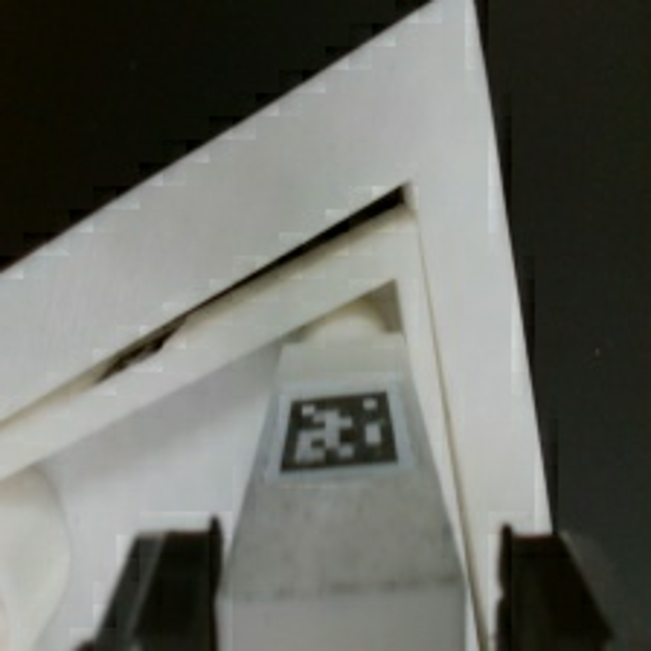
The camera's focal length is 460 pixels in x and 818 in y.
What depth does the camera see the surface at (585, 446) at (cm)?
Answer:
14.7 cm
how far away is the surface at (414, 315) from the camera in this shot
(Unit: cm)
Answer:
11.4 cm
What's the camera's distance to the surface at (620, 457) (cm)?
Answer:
14.7 cm
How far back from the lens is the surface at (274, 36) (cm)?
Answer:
13.3 cm
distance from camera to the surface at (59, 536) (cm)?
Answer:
15.3 cm
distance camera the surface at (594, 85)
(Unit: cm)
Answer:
13.2 cm
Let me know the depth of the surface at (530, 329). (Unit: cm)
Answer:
14.2 cm
